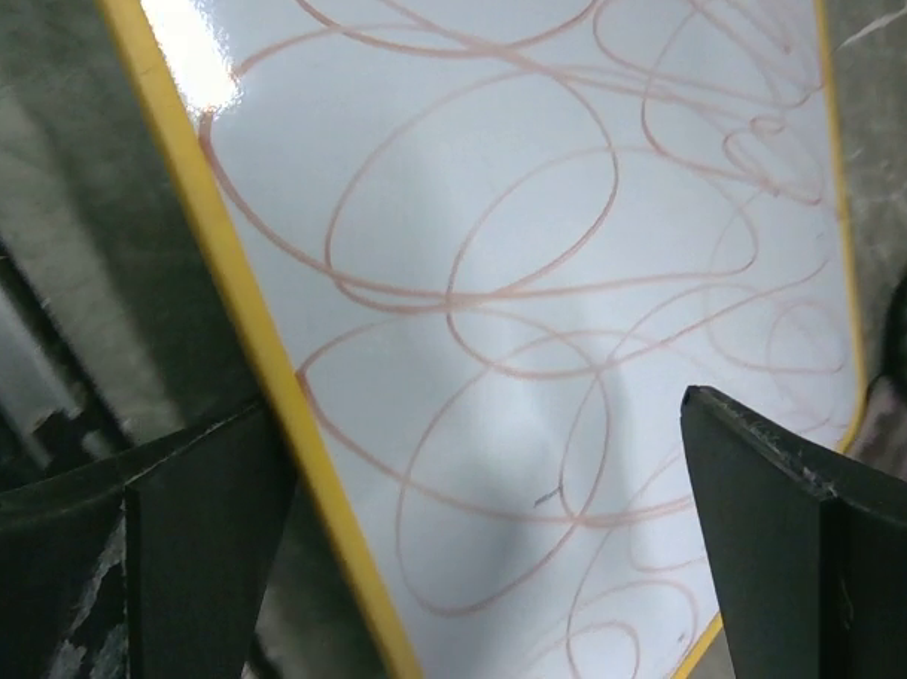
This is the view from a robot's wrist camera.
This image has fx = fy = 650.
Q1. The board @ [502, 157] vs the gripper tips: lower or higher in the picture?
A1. higher

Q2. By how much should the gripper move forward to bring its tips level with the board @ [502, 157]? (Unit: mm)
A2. roughly 66 millimetres

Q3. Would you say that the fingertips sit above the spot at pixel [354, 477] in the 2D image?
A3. yes

